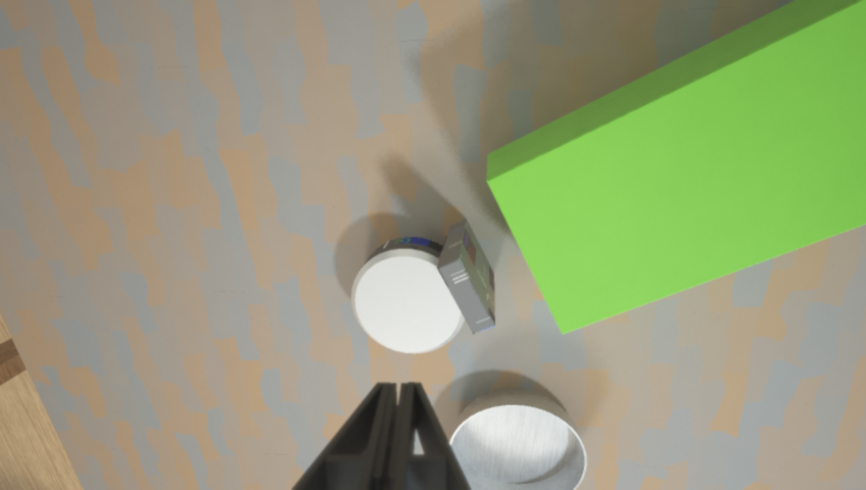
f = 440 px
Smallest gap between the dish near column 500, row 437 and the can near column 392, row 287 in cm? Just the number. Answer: 6.5
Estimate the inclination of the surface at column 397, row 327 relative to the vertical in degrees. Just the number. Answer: 90
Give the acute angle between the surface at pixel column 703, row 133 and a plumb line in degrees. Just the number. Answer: 90
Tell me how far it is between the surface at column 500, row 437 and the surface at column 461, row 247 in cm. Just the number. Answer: 20.5
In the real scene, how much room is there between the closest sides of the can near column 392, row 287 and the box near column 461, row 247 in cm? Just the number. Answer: 0.4
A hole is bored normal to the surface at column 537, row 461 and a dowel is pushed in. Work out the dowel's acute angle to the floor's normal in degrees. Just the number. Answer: 0
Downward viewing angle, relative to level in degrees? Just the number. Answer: 69
